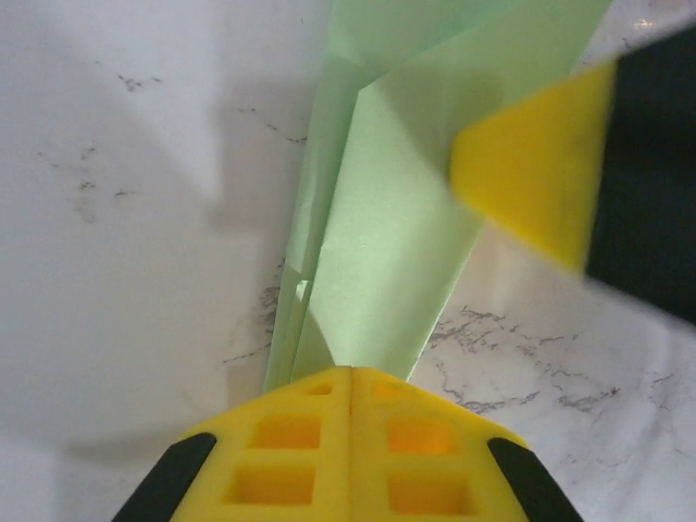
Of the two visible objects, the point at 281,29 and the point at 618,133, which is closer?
the point at 618,133

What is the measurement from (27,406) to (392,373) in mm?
71

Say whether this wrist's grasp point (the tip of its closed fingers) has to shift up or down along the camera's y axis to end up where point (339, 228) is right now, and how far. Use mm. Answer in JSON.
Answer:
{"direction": "up", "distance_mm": 36}

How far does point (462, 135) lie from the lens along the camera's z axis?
0.314 ft

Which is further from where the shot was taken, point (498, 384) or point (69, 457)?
point (498, 384)

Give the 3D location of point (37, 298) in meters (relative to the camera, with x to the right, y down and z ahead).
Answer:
(-0.051, 0.006, 0.069)

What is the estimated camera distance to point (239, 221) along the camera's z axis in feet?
0.271

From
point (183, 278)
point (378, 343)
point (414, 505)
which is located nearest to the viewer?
point (414, 505)

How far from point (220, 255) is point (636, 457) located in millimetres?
158

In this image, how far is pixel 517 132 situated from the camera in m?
0.077

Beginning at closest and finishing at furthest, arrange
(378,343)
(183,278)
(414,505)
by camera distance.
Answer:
(414,505) < (183,278) < (378,343)

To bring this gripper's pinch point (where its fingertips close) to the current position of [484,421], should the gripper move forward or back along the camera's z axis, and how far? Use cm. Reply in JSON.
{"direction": "back", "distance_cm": 2.7}

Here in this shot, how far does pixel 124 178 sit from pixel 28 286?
23 millimetres

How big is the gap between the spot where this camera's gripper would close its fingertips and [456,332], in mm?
32

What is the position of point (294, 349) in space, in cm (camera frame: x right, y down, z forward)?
(-1.1, 1.9, 9.0)

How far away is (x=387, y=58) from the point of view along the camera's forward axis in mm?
95

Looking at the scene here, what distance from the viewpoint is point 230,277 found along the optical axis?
8.2cm

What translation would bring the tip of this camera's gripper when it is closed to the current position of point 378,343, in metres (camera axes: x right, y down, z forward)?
(0.007, -0.010, 0.003)

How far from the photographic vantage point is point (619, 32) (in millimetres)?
130

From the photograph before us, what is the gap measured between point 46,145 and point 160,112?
0.019m

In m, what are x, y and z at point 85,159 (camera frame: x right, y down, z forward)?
(-0.044, -0.017, 0.071)

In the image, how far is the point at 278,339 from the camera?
0.088 m

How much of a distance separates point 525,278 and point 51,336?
0.110m

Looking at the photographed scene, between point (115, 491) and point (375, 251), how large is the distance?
6.8 cm

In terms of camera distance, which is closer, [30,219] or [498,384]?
[30,219]

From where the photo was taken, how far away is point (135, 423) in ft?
0.250

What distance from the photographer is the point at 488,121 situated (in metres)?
0.086
